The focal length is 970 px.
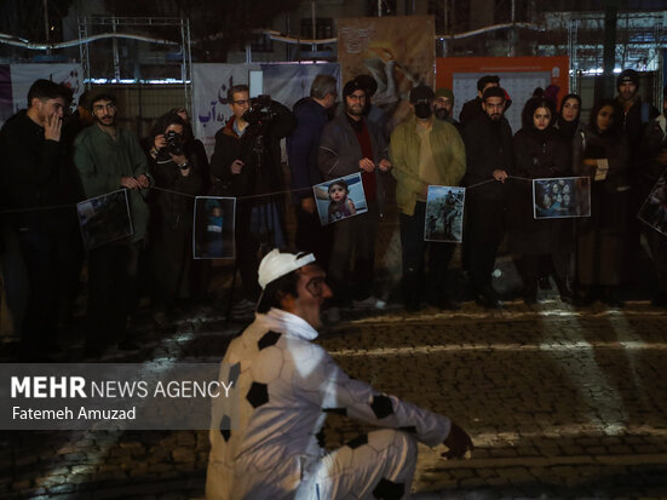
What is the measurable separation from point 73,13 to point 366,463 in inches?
1865

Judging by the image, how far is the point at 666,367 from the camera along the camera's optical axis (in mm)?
7572

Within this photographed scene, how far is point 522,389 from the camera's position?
279 inches

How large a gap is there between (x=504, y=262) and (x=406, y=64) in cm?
777

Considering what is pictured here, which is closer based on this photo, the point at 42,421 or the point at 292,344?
the point at 292,344

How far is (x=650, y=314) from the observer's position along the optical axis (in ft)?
31.1

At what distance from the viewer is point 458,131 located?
989cm

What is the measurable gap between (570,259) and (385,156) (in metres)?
2.91

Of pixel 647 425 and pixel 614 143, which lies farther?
pixel 614 143

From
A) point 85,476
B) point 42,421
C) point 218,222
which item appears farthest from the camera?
point 218,222

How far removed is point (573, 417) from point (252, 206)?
414 centimetres

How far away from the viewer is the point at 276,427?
3.98 m

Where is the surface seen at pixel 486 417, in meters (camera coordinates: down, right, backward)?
(1.12, 1.03, -6.49)

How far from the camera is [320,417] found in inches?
161

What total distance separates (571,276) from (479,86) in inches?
109

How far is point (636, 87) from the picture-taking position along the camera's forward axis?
10465mm

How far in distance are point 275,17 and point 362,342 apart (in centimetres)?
3623

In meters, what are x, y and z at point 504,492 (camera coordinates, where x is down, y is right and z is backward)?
(1.32, 0.93, -5.27)

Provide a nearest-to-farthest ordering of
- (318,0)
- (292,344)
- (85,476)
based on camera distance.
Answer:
(292,344)
(85,476)
(318,0)

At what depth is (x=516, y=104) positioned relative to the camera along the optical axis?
18.2 m

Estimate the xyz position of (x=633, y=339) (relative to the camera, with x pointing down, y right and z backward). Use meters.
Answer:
(0.79, 2.64, -8.47)

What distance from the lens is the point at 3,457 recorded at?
600 centimetres
